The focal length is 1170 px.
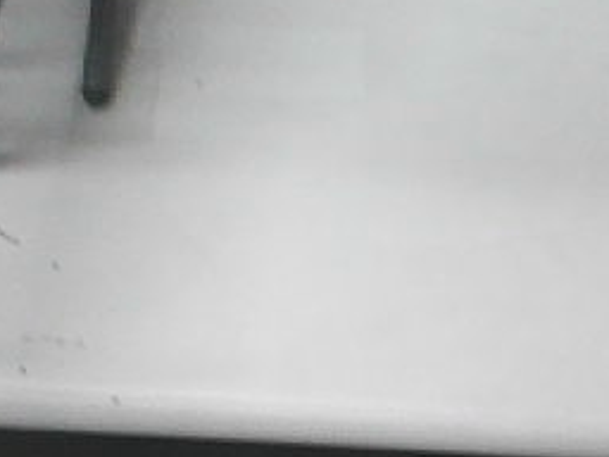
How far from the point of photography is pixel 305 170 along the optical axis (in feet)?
1.38

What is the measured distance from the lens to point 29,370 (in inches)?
15.34

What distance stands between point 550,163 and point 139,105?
0.15 metres

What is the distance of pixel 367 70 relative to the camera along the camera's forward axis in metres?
0.44

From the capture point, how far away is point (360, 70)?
43.9 centimetres

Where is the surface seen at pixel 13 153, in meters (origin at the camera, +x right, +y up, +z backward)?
(-0.103, 0.026, -0.428)

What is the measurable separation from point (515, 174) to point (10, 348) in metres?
0.18

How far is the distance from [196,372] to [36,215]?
0.270 feet

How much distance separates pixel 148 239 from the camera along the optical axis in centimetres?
41.0

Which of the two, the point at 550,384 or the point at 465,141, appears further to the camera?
the point at 465,141

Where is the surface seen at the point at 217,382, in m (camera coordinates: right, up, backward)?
(-0.028, -0.050, -0.385)

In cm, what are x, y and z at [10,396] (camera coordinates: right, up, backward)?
(-9.5, -5.5, -38.7)

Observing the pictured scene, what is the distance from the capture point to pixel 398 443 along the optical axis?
14.93 inches

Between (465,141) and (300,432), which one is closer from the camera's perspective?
(300,432)

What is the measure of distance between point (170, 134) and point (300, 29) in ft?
0.21

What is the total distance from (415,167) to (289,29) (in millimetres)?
76

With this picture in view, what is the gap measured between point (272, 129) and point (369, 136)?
3.5 centimetres

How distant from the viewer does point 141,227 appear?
0.41m

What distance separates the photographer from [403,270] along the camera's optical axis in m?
0.40

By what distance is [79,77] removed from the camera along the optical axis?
1.451ft
